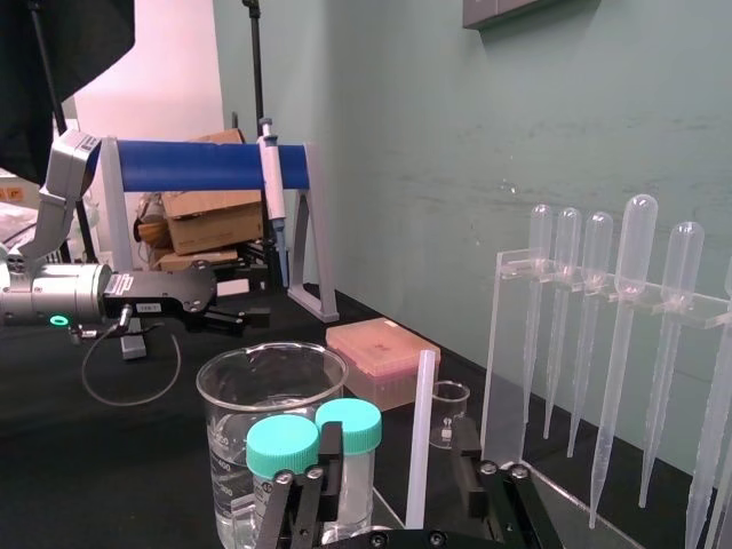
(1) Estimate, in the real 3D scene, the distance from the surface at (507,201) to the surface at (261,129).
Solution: 0.459 m.
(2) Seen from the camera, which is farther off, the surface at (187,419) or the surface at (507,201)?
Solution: The surface at (507,201).
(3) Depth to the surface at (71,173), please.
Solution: 0.333 m.
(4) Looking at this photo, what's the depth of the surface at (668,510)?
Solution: 0.331 m.
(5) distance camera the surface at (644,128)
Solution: 0.614 m.
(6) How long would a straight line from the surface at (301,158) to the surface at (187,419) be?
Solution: 0.420 m.
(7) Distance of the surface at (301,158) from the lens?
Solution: 0.696 m.
